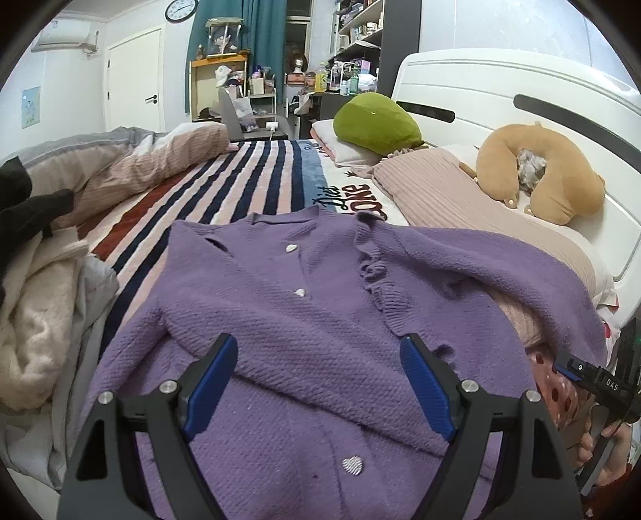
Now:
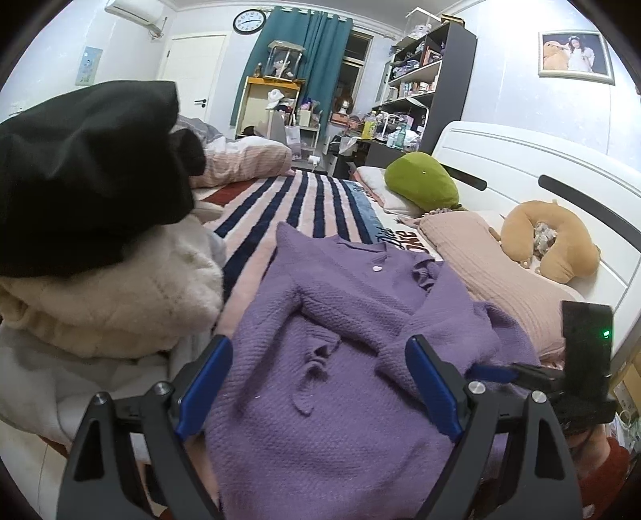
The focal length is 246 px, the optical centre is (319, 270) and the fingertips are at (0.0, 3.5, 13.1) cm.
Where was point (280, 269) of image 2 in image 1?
[158, 284]
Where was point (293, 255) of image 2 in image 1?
[171, 263]
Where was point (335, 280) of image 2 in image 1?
[208, 286]
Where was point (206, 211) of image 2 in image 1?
[69, 253]
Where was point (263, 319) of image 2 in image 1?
[112, 359]
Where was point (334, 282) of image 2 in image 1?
[202, 290]
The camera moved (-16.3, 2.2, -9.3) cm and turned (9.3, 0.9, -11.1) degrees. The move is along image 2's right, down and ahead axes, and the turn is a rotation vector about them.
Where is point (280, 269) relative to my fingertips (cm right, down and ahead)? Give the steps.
In image 1: (158, 284)
Lens distortion: too large to triangulate
Estimated depth ~ 35.7 cm
Right of the camera = (x - centre x) * depth / focal length = (280 - 319) * 35.7 / 246 = -5.7 cm
Down from the camera = (y - centre y) * depth / focal length = (269 - 270) * 35.7 / 246 = -0.1 cm
From the fingertips = (right, down, depth) - fingertips = (-5.7, -0.1, 35.7) - (0.0, 3.5, 13.1) = (-5.7, -3.6, 22.6) cm
Between the fingers? no
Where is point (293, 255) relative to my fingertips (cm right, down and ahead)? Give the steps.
In image 1: (171, 263)
Lens distortion: too large to triangulate
Estimated depth ~ 38.8 cm
Right of the camera = (x - centre x) * depth / focal length = (293 - 319) * 38.8 / 246 = -4.1 cm
Down from the camera = (y - centre y) * depth / focal length = (255 - 270) * 38.8 / 246 = -2.4 cm
From the fingertips = (right, down, depth) - fingertips = (-4.1, -2.4, 38.8) - (0.0, 3.5, 13.1) = (-4.1, -5.9, 25.7) cm
Between the fingers? no
